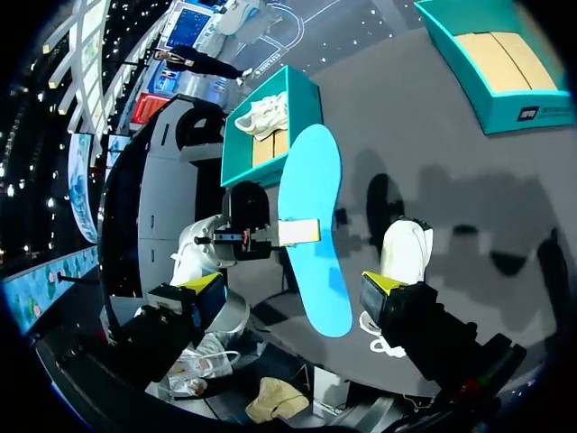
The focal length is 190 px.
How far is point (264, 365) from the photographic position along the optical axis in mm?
1432

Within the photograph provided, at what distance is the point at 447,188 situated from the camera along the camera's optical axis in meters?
0.279

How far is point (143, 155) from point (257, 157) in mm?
2237

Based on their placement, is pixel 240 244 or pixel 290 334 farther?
pixel 290 334

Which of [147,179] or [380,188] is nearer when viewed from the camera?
[380,188]

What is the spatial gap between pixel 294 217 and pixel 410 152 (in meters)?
0.305

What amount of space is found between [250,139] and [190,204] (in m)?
2.023

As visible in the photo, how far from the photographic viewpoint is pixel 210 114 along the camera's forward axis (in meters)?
2.642

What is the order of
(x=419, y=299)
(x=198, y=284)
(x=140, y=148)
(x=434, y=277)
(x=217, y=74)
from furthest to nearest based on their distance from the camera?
(x=217, y=74)
(x=140, y=148)
(x=434, y=277)
(x=198, y=284)
(x=419, y=299)

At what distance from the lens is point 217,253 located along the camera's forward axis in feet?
0.906

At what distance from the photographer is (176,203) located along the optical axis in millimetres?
2199

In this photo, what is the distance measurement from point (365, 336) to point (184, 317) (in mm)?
467

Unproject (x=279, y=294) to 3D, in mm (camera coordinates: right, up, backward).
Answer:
(-47, -297, -609)

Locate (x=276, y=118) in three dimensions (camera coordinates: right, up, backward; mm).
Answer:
(-53, 290, -574)

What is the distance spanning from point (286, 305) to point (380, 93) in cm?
68.7

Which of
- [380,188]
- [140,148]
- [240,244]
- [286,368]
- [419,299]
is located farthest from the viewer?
[140,148]

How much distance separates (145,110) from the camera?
159.36 inches

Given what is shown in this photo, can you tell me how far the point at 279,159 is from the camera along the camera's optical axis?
427 mm

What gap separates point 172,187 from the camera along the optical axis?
2.179m

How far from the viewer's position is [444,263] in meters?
0.270

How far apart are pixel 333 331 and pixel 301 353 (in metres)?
0.485

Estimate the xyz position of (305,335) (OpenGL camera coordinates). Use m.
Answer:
(0.039, -0.400, -0.506)

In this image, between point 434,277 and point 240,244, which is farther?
point 434,277
